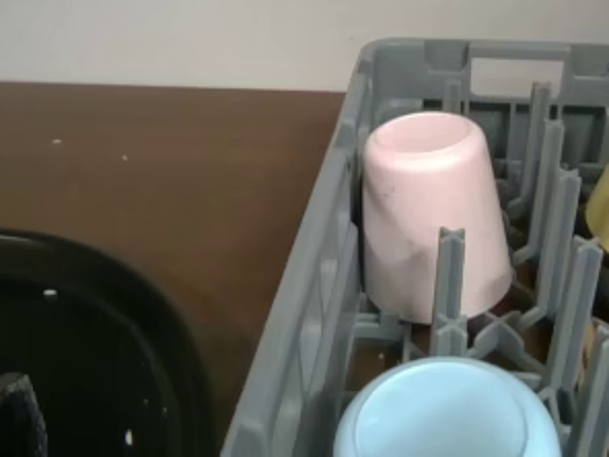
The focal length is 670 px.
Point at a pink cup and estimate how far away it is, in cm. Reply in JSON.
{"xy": [428, 178], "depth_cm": 29.8}
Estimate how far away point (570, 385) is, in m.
0.294
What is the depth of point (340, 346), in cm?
30.2
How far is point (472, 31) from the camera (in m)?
0.598
